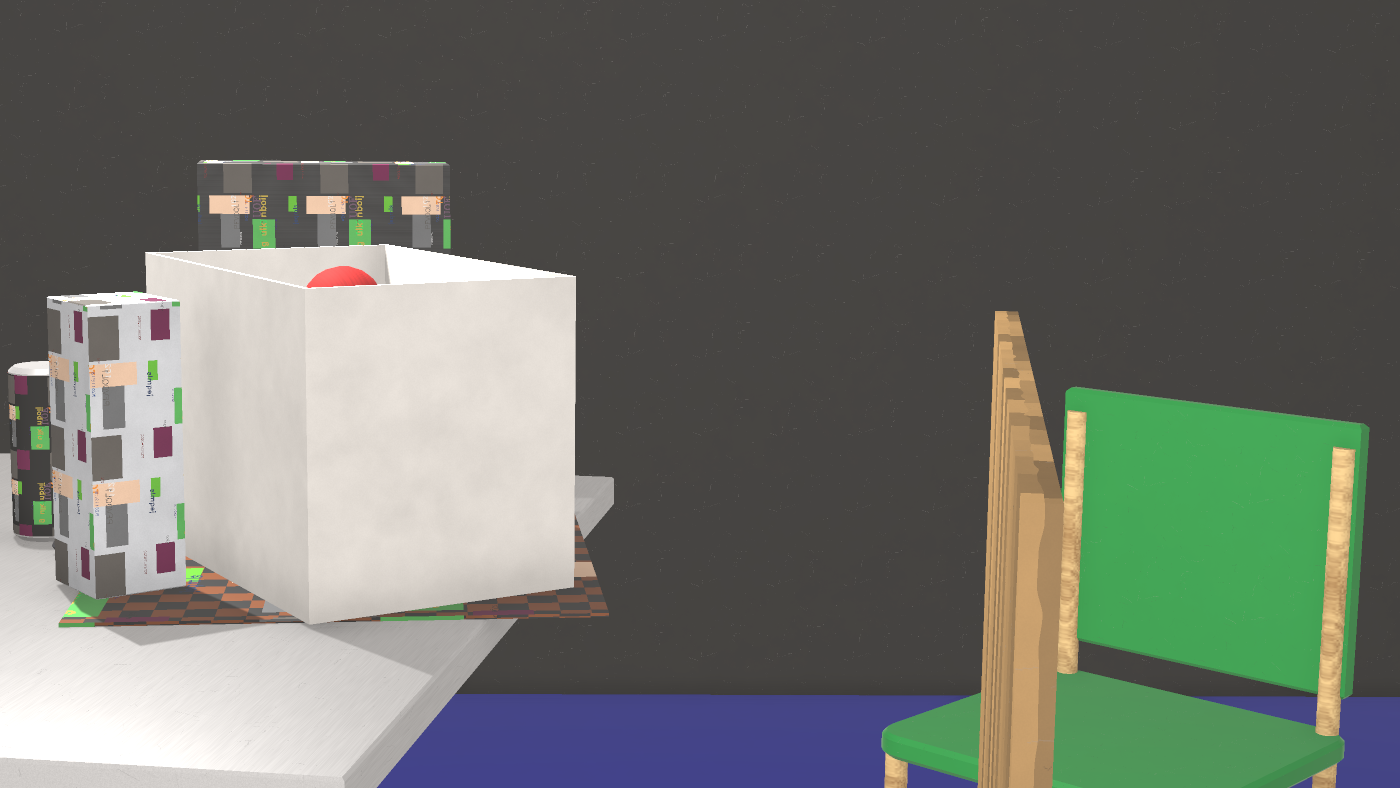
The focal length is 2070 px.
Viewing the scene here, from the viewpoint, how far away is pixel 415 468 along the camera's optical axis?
1378 mm

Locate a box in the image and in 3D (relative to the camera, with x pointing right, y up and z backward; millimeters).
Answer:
(117, 442), at (-394, -33, -1400)

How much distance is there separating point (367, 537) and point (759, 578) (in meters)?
2.901

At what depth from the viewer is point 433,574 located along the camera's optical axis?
4.580ft

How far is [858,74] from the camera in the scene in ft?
13.405

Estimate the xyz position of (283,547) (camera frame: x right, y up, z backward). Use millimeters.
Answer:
(-277, -102, -1377)

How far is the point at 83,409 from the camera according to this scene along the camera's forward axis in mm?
1393

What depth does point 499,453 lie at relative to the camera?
1412 mm

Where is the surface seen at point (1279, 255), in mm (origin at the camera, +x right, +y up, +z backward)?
(1169, 279, -4172)

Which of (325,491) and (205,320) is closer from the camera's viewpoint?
(325,491)

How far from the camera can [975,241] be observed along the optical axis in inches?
163.17

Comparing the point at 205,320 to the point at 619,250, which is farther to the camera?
the point at 619,250

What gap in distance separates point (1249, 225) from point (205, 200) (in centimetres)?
289.0

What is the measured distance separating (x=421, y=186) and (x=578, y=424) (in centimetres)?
244.6

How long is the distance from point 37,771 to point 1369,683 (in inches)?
145.40

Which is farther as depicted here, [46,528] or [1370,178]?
[1370,178]

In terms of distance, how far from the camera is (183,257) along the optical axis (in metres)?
1.575

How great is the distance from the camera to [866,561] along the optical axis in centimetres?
423.5
